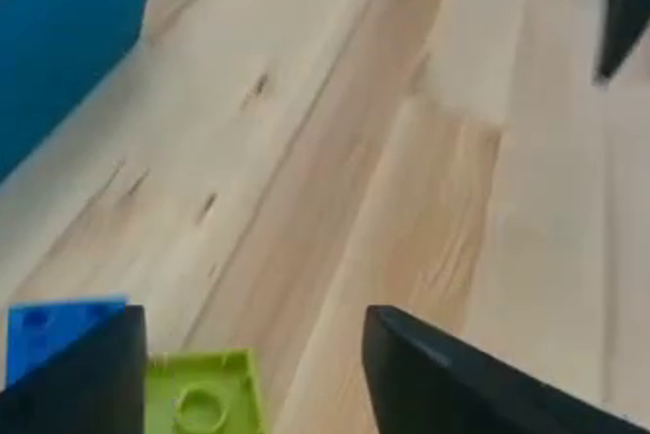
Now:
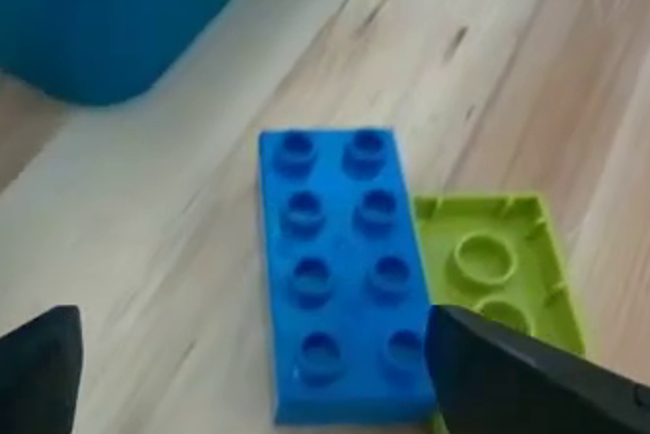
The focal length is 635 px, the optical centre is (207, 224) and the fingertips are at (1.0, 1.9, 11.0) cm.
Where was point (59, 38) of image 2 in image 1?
out of view
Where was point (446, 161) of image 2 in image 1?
[189, 316]
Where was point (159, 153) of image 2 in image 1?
out of view
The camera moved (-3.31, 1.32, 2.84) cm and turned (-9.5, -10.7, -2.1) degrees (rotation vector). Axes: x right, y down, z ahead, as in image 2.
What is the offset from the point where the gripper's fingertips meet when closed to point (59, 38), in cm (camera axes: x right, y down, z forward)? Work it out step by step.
Match in image 1: out of view, so can't triangulate
Depth: about 15.6 cm
Right of the camera = (x - centre x) * depth / focal length = (59 - 207) * 15.6 / 635 = -3.6 cm
Down from the camera = (y - centre y) * depth / focal length = (38 - 224) * 15.6 / 635 = -4.6 cm
Offset = (right, down, depth) - fingertips = (-3.6, -4.6, 15.6) - (1.0, 1.9, 11.0) = (-4.6, -6.5, 4.6) cm
Would closing now pinch that exact spot? no
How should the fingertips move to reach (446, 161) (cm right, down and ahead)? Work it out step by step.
Match in image 1: (189, 316)
Lens distortion: small
Without the rotation = (189, 316) rotated by (9.5, 10.7, 2.1) degrees = (307, 212)
Shift in x = 307 - 446 = -139 px
Pixels from centre = 307 - 207 = 100 px
Depth = (focal length * move right - pixels from centre * move ahead) / shift = (635 * (-3.31) - 100 * 2.84) / (-139) = (-2101.85 - 284) / (-139) = -2385.85 / (-139) = 17.2 cm
Right of the camera = (x - centre x) * depth / focal length = (446 - 207) * 17.2 / 635 = 6.5 cm
Down from the camera = (y - centre y) * depth / focal length = (161 - 224) * 17.2 / 635 = -1.7 cm
Offset = (right, down, depth) - fingertips = (6.5, -1.7, 17.2) - (1.0, 1.9, 11.0) = (5.5, -3.6, 6.2) cm
Would closing now pinch that exact spot? no
